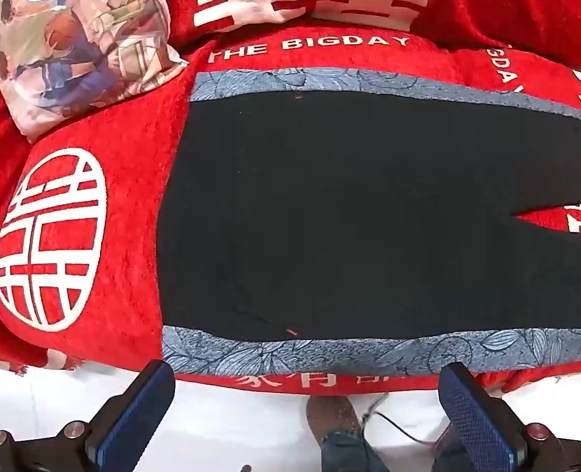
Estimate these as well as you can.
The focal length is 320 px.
distance camera the point at (278, 85)
In millimeters, please. A rough figure will do. Answer in JSON. Answer: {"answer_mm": 349}
Distance from the point at (278, 85) to the point at (218, 182)? In millimeters, please. A rough figure will do. Answer in JSON. Answer: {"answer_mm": 139}
Checking: how far is the point at (377, 95) from the point at (315, 79)? In millimeters, please. A rough figure will do. Answer in JSON. Answer: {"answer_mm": 76}
Which is farther out, the point at (413, 159) or the point at (443, 310)? Answer in JSON. Answer: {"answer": "point at (413, 159)"}
Which is the closer of the two, the point at (377, 95) or the point at (317, 227)? Answer in JSON. Answer: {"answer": "point at (317, 227)"}
Work out how far the point at (218, 182) is from the camera's viewpoint. In millimeters, please. A rough figure will do. Answer in JSON. Answer: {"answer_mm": 319}
Camera-to-point at (315, 79) range? In millimeters, please. A rough figure will do. Answer in JSON. Answer: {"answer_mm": 351}
